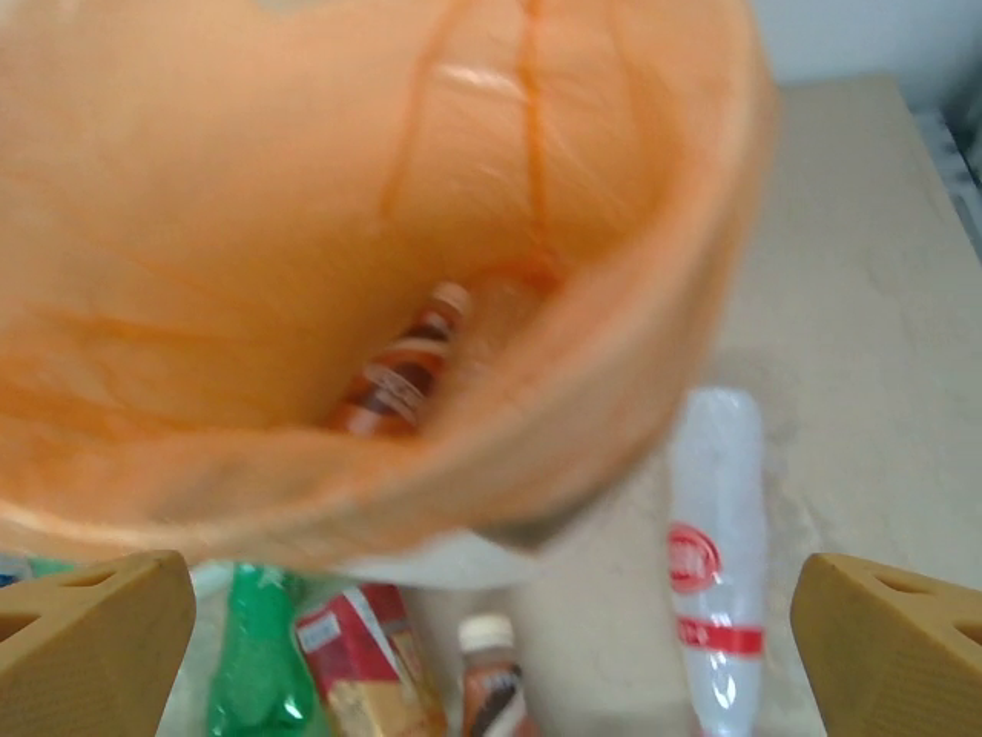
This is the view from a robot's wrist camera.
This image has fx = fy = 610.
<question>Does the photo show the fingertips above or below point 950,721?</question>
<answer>above</answer>
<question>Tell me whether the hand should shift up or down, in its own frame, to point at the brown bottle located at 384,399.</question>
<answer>down</answer>
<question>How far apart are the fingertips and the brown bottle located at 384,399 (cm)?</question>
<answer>31 cm</answer>
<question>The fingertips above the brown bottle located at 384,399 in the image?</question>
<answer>no</answer>
